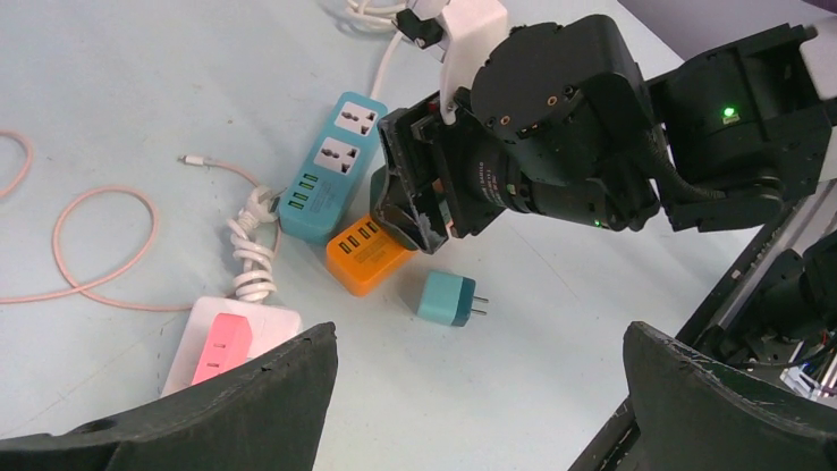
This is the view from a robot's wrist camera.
**From the camera's view, does the gripper sit left or right of the plug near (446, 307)?**
right

**Is the pink switch more than 22 in from the gripper's fingertips in a straight line? Return a boolean.**
false

